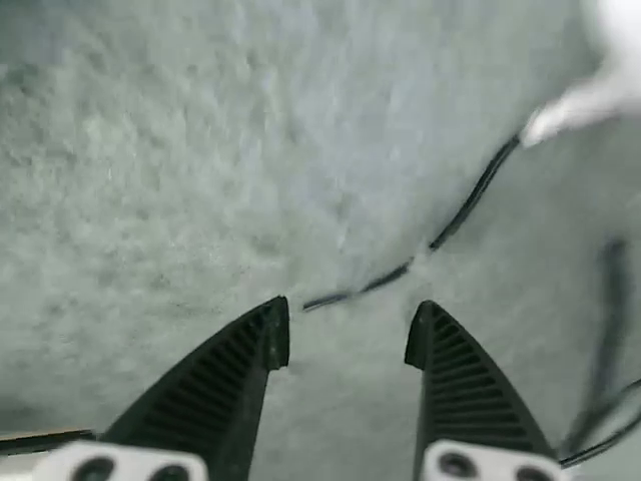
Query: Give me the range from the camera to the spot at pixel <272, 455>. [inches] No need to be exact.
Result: 10 inches
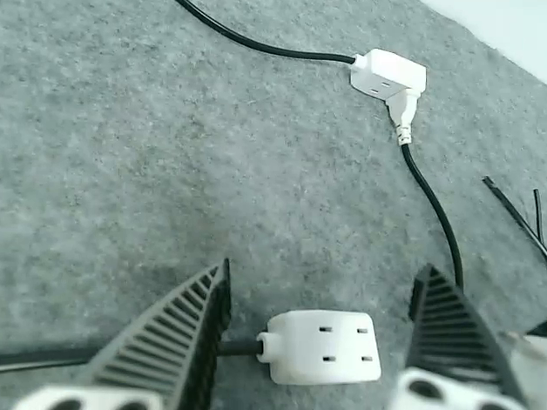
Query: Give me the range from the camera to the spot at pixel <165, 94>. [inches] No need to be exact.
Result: 8 inches
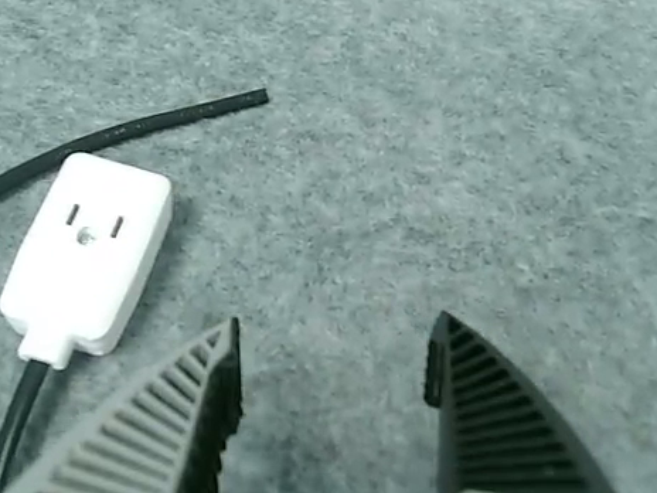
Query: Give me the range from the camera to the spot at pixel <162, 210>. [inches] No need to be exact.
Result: 7 inches
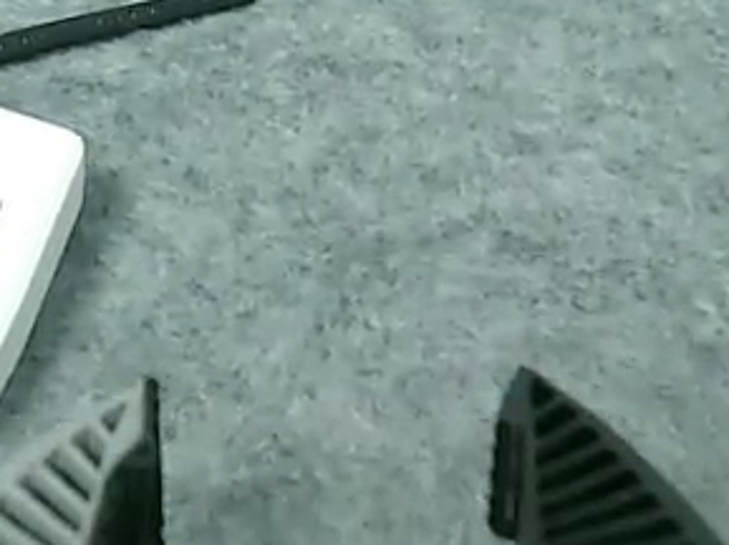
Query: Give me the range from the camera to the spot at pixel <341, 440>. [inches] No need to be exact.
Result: 7 inches
